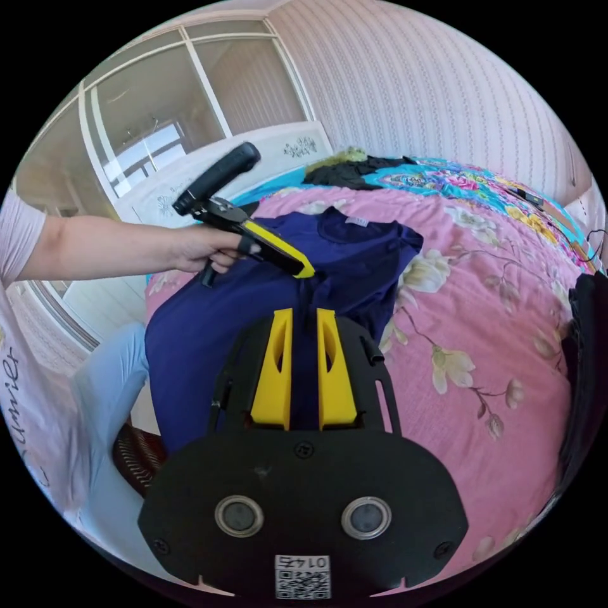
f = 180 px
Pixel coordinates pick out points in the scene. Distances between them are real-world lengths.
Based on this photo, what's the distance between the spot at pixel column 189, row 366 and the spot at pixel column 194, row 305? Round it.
Straight-line distance, the spot at pixel column 189, row 366 to the spot at pixel column 194, row 305: 0.14 meters.
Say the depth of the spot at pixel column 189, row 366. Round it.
The spot at pixel column 189, row 366 lies at roughly 0.23 meters from the camera.
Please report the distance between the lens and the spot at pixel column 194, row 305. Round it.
In this image, the depth of the spot at pixel column 194, row 305 is roughly 0.32 meters.
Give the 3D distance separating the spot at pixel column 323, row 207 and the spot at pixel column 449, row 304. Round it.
The distance of the spot at pixel column 323, row 207 from the spot at pixel column 449, row 304 is about 0.43 meters.
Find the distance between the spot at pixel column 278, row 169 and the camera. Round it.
The distance between the lens and the spot at pixel column 278, row 169 is 1.16 meters.
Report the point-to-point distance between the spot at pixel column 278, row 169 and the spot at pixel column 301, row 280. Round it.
A straight line from the spot at pixel column 278, row 169 to the spot at pixel column 301, row 280 would be 1.40 meters long.
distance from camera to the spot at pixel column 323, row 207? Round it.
From the lens, the spot at pixel column 323, row 207 is about 0.47 meters away.
